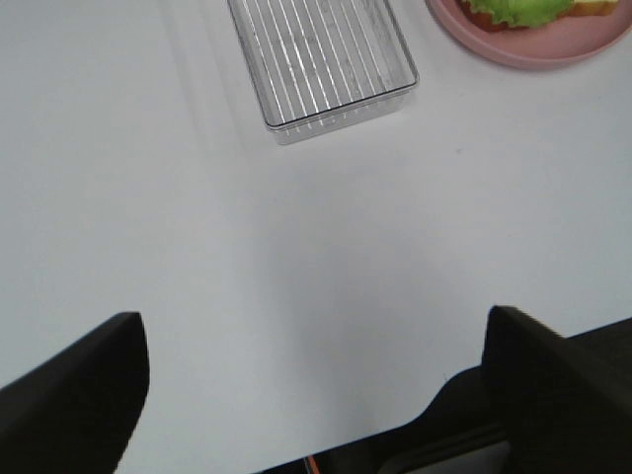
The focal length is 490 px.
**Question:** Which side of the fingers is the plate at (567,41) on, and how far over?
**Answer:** 237 mm to the right

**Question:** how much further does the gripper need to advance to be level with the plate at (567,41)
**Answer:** 372 mm

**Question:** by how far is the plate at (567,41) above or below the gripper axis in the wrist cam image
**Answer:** 61 mm up

